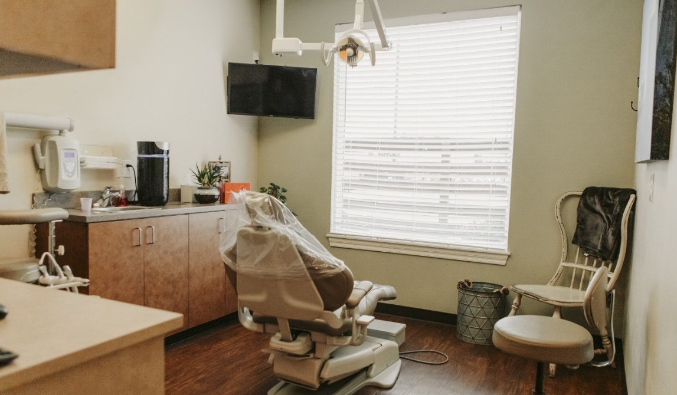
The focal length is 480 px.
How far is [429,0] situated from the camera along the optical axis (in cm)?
402

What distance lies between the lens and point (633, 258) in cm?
303

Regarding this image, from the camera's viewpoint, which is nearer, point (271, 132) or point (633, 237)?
point (633, 237)

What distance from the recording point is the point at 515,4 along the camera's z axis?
372 centimetres

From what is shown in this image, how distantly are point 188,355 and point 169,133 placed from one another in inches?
68.3

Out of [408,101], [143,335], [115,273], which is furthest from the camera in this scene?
[408,101]

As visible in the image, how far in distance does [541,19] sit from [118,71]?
3.14 metres

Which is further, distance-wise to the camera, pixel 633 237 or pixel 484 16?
pixel 484 16

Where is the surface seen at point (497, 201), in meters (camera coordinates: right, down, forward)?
(1.28, 0.04, 3.84)

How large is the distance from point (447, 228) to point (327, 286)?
1974 millimetres

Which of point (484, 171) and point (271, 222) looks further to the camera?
point (484, 171)

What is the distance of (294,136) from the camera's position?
15.3 feet

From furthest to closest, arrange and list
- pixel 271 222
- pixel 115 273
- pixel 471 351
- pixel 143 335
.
pixel 471 351
pixel 115 273
pixel 271 222
pixel 143 335

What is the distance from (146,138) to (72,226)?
1073 mm

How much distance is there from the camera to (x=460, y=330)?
3.70 meters

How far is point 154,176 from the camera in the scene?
3.46m

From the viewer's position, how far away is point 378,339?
312 centimetres

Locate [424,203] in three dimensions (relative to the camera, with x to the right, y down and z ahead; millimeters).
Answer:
(739, 54, 4127)

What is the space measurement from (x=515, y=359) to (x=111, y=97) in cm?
338

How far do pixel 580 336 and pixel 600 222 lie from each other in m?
1.42

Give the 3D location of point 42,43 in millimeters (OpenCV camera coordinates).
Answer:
(-446, -233, 726)

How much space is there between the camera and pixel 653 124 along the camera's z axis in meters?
1.83

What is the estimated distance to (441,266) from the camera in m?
4.05
